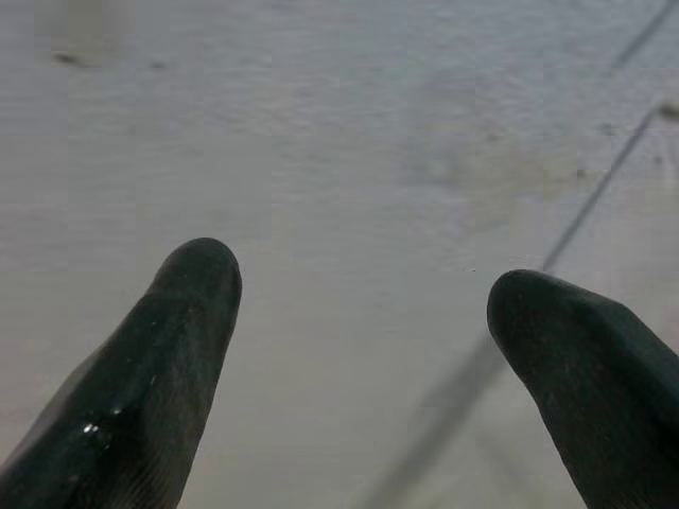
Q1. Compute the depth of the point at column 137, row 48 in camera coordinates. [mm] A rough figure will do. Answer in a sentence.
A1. That's 149 millimetres.

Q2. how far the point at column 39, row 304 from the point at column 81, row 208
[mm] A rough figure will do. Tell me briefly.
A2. roughly 57 millimetres

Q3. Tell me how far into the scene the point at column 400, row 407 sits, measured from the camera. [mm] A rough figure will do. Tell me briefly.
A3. Depth: 323 millimetres.

